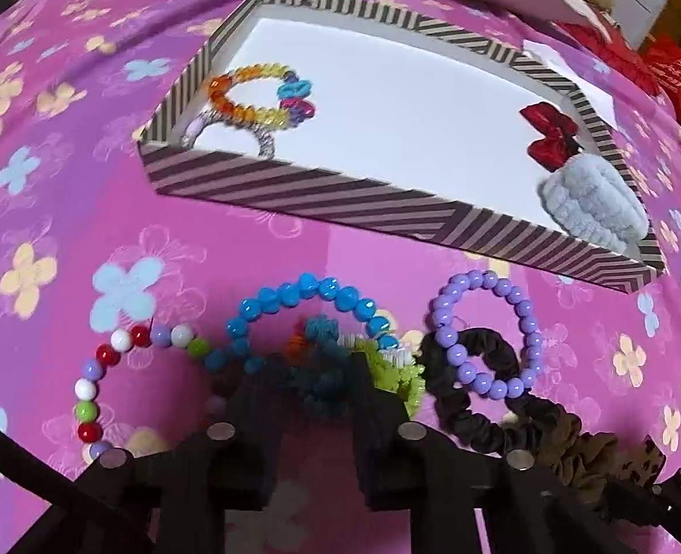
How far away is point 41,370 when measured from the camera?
0.379 feet

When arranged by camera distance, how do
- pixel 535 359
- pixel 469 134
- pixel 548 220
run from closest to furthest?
pixel 535 359 < pixel 548 220 < pixel 469 134

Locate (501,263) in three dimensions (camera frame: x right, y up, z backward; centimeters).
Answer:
(9.3, 0.8, -19.0)

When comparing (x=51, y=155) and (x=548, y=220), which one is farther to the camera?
(x=548, y=220)

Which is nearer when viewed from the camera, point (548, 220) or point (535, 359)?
point (535, 359)

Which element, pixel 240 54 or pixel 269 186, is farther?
pixel 240 54

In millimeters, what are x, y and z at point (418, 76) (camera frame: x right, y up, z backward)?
(67, 167, -258)

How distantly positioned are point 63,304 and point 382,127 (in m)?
0.213

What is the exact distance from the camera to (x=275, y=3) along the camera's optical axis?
9.88 inches

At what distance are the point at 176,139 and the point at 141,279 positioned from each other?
80 mm

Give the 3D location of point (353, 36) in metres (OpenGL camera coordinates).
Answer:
(0.015, 0.219, -0.271)

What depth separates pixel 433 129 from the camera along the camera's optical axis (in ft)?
0.751

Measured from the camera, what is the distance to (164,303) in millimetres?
144

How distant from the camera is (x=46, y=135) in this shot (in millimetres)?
169

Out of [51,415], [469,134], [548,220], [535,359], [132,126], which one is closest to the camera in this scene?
[51,415]

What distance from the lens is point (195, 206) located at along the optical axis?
6.62 inches

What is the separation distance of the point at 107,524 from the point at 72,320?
125 millimetres

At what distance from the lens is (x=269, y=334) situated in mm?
148

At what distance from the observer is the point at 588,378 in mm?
170

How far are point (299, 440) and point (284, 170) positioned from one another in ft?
0.364

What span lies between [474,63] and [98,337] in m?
0.372

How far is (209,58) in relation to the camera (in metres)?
0.185

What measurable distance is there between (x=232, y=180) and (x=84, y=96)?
173mm
